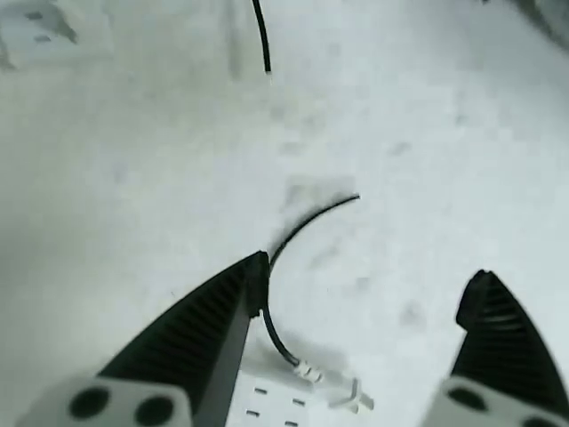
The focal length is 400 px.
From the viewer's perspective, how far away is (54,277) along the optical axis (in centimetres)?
20.7

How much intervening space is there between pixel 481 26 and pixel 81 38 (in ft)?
0.833

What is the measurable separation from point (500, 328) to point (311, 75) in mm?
192

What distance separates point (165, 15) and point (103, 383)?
0.692 ft

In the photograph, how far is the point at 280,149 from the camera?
24.0 centimetres

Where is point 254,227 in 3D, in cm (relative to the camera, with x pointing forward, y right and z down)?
(23.4, -2.2, 0.8)

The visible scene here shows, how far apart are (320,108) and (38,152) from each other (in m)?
0.157

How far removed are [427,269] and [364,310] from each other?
0.050 m

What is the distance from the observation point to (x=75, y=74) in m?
0.213

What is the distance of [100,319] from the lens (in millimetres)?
211

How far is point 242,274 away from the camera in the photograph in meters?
0.122

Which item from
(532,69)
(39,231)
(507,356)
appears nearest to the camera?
(507,356)

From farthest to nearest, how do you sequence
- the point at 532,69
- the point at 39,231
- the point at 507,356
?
the point at 532,69 → the point at 39,231 → the point at 507,356

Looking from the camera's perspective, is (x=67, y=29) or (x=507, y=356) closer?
(x=507, y=356)

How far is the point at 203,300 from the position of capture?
4.26 inches

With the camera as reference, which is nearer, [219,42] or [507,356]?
[507,356]

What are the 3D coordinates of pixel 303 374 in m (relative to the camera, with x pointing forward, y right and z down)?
(0.235, 0.006, 0.094)

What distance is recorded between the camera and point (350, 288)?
248mm

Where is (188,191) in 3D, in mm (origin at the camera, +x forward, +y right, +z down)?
(225, -59, -12)

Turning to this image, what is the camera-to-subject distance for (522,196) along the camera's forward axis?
28.1 centimetres

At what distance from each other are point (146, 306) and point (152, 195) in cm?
6.0

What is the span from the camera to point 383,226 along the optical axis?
0.835 ft

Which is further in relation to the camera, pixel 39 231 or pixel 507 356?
pixel 39 231
